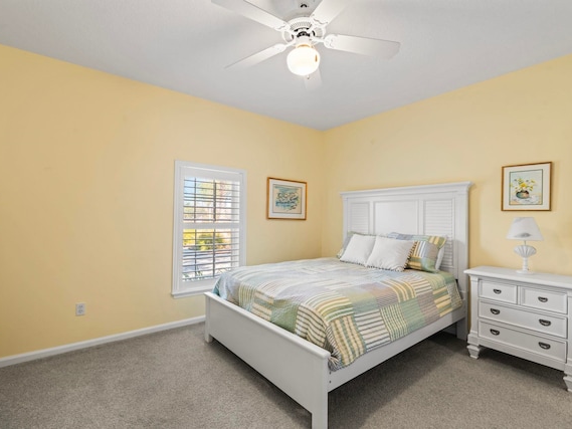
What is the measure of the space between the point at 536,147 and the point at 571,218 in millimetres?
675

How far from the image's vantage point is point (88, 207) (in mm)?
2685

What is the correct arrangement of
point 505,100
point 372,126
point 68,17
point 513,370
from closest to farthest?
point 68,17 < point 513,370 < point 505,100 < point 372,126

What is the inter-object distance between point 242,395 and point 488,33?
10.4 feet

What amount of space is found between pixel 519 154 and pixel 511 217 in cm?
59

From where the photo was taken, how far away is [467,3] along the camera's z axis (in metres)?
1.91

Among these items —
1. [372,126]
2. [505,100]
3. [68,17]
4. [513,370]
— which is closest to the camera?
[68,17]

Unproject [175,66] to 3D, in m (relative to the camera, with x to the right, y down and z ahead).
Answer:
(-1.04, -1.38, 2.68)

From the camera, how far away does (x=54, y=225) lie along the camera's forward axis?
2519 mm

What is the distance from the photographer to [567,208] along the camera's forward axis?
2.52m

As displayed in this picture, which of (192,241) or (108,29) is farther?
(192,241)

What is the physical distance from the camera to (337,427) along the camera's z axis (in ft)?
5.63

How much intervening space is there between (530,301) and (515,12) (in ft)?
6.84

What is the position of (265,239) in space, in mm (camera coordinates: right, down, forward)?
(-282, 344, 3979)

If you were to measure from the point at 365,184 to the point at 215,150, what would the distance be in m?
2.07

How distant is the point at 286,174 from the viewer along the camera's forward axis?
13.9 ft

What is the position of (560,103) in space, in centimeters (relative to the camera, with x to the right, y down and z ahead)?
(234, -94, 257)

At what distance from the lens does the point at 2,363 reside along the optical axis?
2.28 metres

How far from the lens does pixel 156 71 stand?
2759 mm

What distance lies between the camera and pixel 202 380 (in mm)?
2175

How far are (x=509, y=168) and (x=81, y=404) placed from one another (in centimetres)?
395

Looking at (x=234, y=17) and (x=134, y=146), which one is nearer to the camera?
(x=234, y=17)

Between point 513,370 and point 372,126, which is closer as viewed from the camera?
point 513,370
